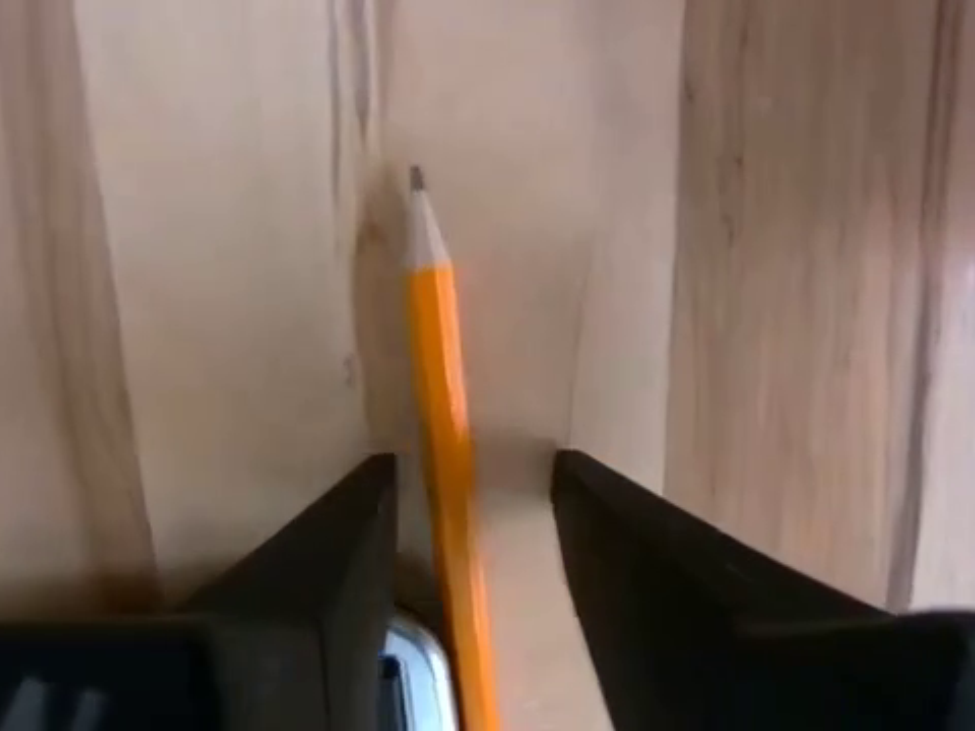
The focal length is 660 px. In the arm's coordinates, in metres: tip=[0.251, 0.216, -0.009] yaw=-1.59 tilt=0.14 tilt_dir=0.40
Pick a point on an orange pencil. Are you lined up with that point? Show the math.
Orange pencil: at (435, 386)
Where the gripper would land: (487, 478)
Offset right in the image ≈ -0.008 m
Offset up in the image ≈ 0.018 m
Image right, in the arm's axes = (cos(yaw), sin(yaw)) = (cos(-1.59), sin(-1.59)) = (-0.019, -1.000)
Image up, in the arm's axes = (-sin(yaw), cos(yaw)) = (1.000, -0.019)
Move = offset right × image right + offset up × image up = -0.008 × (-0.019, -1.000) + 0.018 × (1.000, -0.019) = (0.018, 0.008) m
Target = tip + move = (0.251, 0.216) + (0.018, 0.008) = (0.269, 0.224) m
Length of the move = √(0.018² + 0.008²) = 0.01970 m
Lined up (within 0.02 m)? 0.01970 < 0.02, so yes
